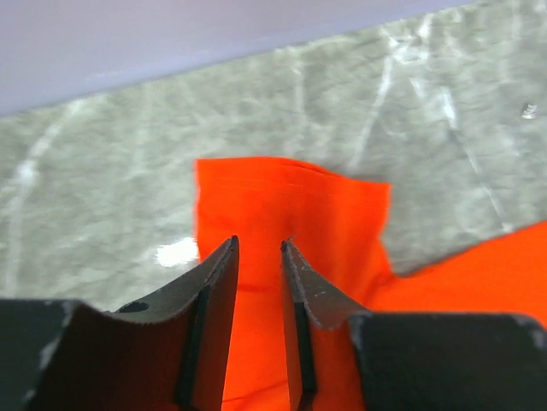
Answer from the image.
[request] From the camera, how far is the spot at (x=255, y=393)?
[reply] 0.225 metres.
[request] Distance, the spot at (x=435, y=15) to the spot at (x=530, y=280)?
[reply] 0.207 metres.
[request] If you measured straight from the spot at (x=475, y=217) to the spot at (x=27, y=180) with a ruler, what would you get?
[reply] 0.326 metres.
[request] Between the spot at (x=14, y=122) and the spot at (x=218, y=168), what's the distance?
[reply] 0.150 metres.
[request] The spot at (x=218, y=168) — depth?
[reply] 0.239 metres.
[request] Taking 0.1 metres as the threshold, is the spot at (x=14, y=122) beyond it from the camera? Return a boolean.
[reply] True
